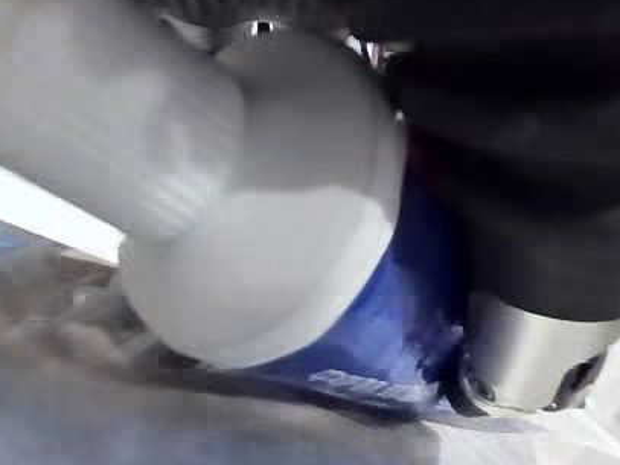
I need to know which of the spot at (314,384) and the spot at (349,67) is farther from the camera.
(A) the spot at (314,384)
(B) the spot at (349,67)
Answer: (A)
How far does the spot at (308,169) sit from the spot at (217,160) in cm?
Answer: 1.6 cm.
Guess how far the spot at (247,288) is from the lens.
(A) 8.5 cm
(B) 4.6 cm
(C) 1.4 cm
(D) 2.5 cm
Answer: (A)
